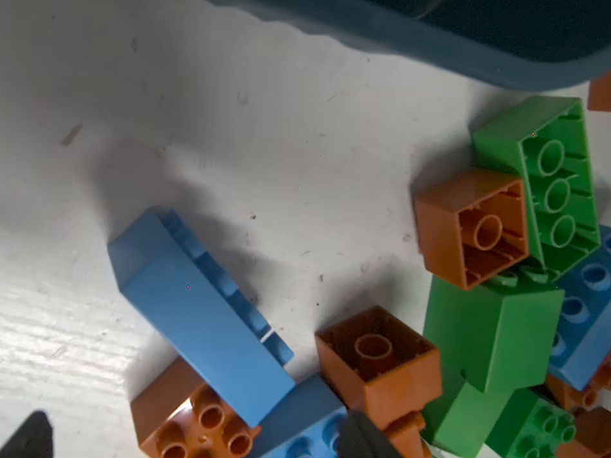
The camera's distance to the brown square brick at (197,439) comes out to 14.9 cm.
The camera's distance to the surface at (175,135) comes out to 13.3 cm.
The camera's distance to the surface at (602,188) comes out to 25.2 cm.
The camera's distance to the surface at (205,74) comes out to 13.2 cm.
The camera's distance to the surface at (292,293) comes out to 17.6 cm.
